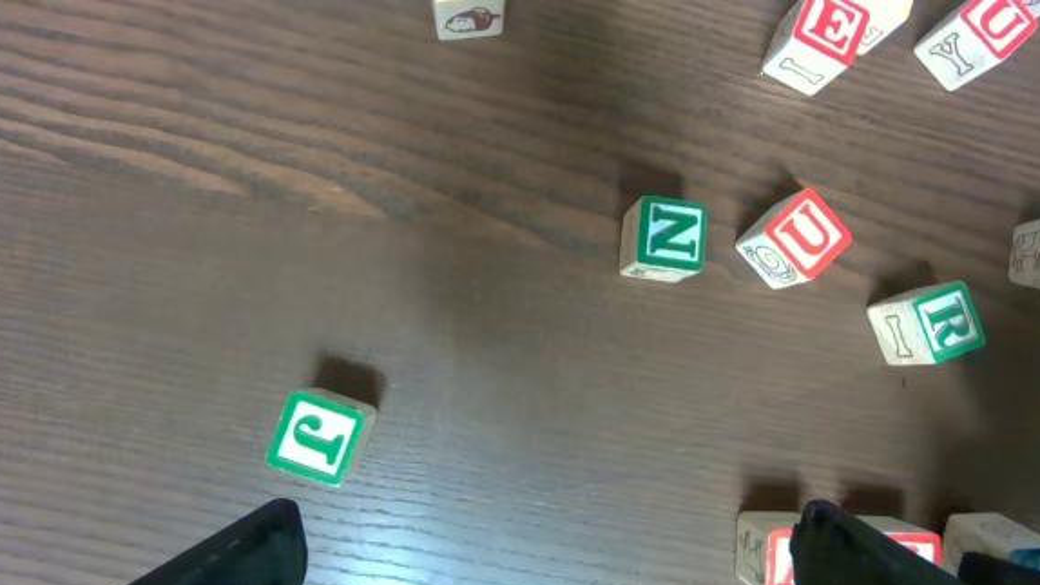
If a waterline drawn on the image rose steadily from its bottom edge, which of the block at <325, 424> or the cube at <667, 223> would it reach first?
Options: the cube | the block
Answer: the block
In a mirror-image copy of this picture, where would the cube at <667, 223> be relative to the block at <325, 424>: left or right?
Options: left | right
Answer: left
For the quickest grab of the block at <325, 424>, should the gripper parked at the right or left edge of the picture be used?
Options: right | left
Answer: left
